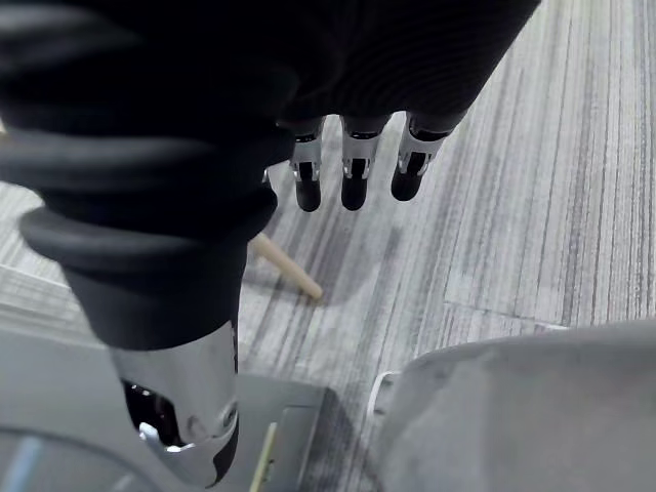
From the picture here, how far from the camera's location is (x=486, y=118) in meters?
0.598

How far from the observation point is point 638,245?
0.421m

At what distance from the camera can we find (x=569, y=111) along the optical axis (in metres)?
0.537

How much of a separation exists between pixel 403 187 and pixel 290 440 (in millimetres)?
378

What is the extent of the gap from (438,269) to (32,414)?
0.502 metres

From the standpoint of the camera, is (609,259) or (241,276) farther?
(609,259)

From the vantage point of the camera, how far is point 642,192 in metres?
0.444

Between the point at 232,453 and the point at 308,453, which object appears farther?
the point at 308,453

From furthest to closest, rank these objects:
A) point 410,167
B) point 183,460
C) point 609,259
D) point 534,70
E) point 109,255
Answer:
point 534,70
point 609,259
point 410,167
point 183,460
point 109,255

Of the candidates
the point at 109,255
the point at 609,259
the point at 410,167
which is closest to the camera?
the point at 109,255

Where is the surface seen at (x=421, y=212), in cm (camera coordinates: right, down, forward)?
(18.9, -8.3, 57.0)

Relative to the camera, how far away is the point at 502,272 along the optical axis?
475mm

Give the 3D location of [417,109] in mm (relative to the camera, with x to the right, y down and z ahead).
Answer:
(26, -40, 82)

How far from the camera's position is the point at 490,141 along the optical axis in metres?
0.574

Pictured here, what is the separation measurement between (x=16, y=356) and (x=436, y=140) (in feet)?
0.867

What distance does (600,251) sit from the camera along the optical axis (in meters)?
0.437

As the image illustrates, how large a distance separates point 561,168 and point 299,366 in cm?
54.6

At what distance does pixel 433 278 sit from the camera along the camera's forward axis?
0.513 meters

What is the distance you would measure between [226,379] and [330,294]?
516mm

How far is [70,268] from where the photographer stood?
45 mm

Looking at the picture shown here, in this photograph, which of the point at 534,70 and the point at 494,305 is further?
the point at 534,70

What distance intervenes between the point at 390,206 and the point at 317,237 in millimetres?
159

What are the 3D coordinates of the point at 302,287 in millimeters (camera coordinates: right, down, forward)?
(-29, 53, 555)
